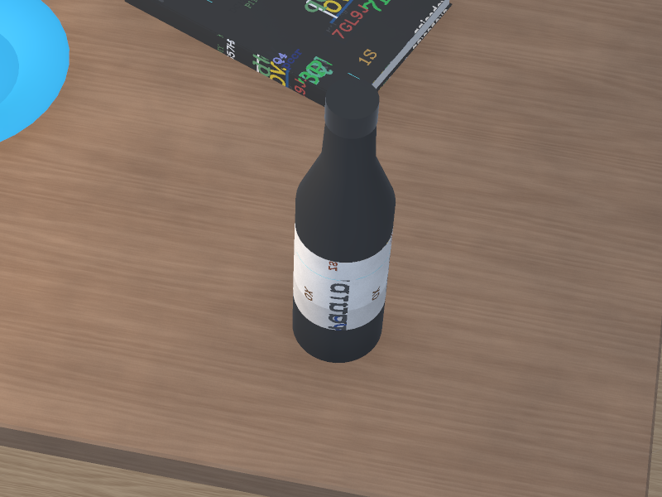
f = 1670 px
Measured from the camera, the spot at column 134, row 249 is 1139 mm away.
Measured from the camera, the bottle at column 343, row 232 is 976 mm away.
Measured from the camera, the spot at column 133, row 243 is 1142 mm away.
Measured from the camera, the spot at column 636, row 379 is 1092 mm away.
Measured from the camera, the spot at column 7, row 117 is 1188 mm away.
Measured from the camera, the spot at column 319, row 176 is 965 mm away.
